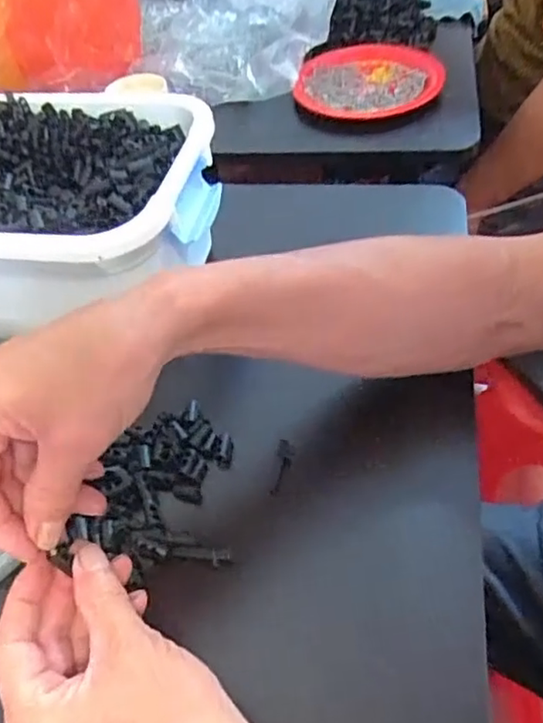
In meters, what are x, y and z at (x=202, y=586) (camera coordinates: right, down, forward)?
(-0.046, 0.152, 0.412)

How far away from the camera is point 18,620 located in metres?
0.276

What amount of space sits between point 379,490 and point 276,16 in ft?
1.998

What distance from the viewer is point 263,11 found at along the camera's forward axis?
76.4 cm

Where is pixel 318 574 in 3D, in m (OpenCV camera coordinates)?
(0.033, 0.149, 0.423)

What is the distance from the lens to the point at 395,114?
66.2cm

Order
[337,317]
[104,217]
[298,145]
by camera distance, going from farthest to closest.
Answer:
1. [298,145]
2. [104,217]
3. [337,317]

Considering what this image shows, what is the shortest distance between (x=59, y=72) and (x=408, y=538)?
627mm

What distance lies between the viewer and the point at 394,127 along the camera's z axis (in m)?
0.658

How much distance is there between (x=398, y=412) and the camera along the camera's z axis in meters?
0.434

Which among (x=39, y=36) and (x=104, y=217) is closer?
(x=104, y=217)

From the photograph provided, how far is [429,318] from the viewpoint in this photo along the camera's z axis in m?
0.362

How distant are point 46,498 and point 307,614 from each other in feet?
0.699

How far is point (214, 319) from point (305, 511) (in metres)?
0.188

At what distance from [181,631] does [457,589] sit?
187mm

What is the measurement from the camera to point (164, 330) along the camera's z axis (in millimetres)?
285

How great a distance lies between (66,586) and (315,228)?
423 millimetres

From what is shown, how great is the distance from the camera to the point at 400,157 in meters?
0.644

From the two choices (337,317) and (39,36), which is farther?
(39,36)

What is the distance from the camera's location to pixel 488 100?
2.800 ft

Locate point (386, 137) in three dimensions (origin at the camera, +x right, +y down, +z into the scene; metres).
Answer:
(0.122, -0.236, 0.649)

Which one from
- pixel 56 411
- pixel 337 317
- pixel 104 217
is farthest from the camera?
pixel 104 217

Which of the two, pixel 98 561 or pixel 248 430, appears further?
pixel 248 430
